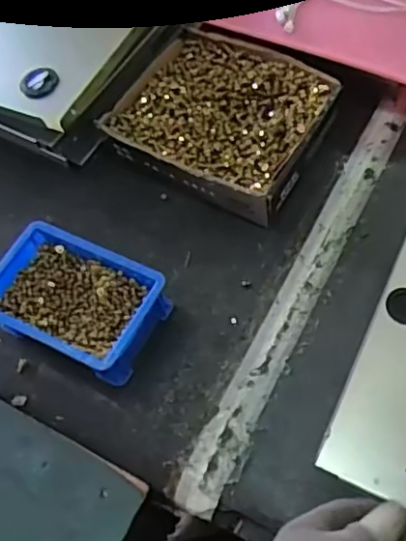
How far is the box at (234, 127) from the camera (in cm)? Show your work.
Edges: (127, 90), (298, 180)
Actual size ~ 20.6 cm
Apparent size = sqrt((298 - 127)**2 + (180 - 90)**2) = 193 px
Focal length ~ 620 px
Distance = focal length * actual size / apparent size = 620 * 20.6 / 193 = 66.2 cm
